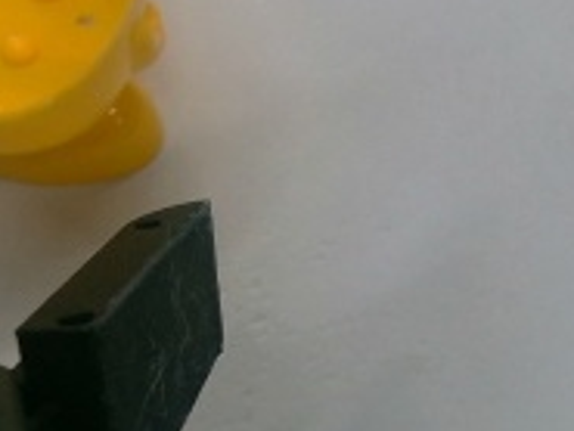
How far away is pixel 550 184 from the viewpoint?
188 mm

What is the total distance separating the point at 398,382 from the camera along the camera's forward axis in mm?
158

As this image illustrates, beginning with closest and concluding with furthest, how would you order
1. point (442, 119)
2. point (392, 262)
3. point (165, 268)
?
point (165, 268)
point (392, 262)
point (442, 119)

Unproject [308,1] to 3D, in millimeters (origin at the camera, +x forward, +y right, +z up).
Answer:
(223, 8, 69)

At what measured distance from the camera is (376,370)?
160 millimetres

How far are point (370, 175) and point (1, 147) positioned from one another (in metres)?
0.09

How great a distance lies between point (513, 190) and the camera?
0.19 m

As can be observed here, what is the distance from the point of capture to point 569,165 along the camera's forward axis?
192 millimetres

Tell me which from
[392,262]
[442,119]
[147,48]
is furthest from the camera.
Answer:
[442,119]

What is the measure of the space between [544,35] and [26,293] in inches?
6.86

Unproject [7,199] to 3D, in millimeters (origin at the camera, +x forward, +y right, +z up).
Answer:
(183, -69, 3)

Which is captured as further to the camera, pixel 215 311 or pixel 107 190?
pixel 107 190

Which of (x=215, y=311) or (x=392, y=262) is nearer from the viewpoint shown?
(x=215, y=311)

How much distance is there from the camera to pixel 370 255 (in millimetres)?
176

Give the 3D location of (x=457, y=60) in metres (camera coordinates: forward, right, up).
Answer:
(0.212, 0.055, 0.050)

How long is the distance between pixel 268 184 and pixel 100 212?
0.04m

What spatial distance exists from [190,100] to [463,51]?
0.09 metres

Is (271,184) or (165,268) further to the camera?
(271,184)

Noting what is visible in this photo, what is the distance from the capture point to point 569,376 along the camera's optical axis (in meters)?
0.16

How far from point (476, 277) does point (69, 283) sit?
115 millimetres

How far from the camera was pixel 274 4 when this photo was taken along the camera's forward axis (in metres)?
0.22

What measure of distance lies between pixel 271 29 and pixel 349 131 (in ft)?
0.15

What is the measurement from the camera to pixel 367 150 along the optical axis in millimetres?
193
